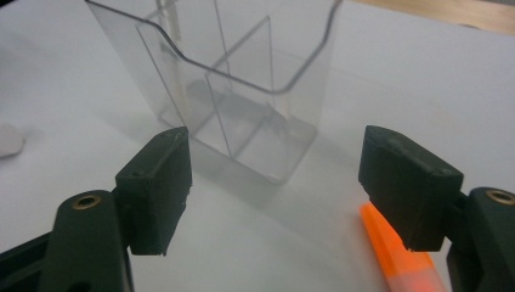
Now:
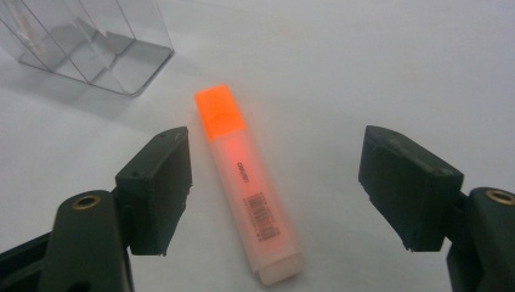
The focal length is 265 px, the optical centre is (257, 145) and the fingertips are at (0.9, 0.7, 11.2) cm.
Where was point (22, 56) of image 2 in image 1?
[163, 113]
